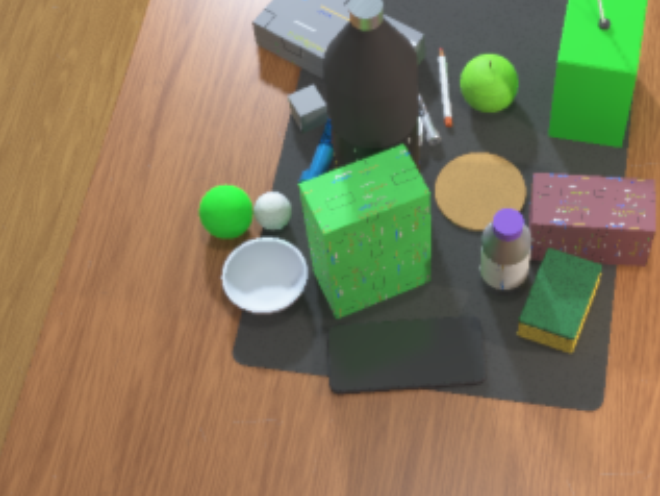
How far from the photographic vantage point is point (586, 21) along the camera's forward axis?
4.464 ft

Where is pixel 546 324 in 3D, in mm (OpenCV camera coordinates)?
(217, 76, 1298)

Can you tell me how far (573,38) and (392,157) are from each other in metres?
0.254

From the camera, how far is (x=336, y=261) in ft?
4.136

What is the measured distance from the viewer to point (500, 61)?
1440 mm

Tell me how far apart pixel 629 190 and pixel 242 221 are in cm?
40.2

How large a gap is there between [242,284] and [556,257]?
328 mm

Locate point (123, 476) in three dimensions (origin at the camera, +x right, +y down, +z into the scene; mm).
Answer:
(-200, 222, 1290)

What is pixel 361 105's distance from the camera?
3.991 feet

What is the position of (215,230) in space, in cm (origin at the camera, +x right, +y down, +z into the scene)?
(-11.8, -1.8, 138.4)

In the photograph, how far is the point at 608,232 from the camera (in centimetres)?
131.1

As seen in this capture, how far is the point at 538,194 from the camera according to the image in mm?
1331

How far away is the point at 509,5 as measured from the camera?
1.551 meters

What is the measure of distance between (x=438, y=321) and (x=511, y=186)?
0.608ft

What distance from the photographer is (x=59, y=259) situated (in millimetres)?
2479

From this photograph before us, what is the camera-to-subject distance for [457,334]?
1.330m
